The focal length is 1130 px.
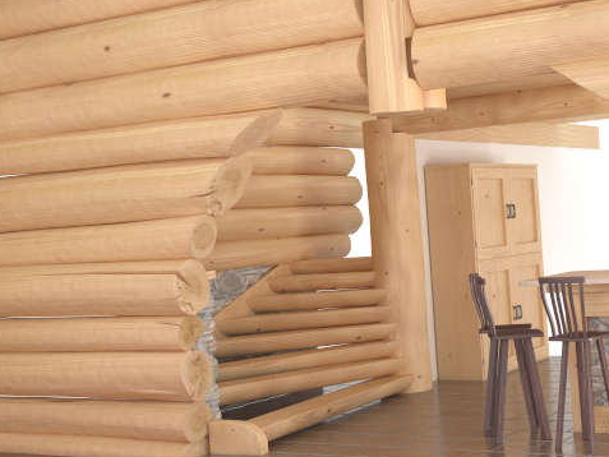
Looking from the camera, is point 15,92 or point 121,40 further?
point 15,92

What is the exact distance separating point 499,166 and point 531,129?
2.42 m

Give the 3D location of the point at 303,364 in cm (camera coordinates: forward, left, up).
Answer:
(1123, 1, -134)

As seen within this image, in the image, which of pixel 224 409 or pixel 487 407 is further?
pixel 224 409

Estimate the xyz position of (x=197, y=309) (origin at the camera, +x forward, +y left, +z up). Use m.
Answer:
(9.44, 0.87, -0.66)

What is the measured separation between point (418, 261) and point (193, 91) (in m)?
3.87

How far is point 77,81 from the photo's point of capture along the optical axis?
396 inches

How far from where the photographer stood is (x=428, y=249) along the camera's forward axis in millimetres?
12680

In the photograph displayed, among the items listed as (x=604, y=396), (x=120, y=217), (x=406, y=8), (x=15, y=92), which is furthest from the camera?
(x=15, y=92)

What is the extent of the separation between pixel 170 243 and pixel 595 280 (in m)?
3.45

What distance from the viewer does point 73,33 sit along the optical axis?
987 cm

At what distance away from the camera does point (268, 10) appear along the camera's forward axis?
8.63 metres

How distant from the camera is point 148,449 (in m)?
9.51

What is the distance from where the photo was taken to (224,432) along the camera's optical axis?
31.0 ft

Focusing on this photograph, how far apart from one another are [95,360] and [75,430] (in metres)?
0.68

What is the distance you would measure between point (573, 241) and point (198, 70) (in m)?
8.62

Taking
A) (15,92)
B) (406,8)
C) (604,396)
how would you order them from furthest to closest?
1. (15,92)
2. (604,396)
3. (406,8)

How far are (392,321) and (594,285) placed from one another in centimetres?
339

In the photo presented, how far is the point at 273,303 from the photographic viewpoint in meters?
12.0

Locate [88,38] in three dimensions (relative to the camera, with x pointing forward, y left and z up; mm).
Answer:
(9729, 1781, 1582)

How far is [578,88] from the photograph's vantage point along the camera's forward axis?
1068 cm

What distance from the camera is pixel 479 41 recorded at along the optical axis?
25.0 ft
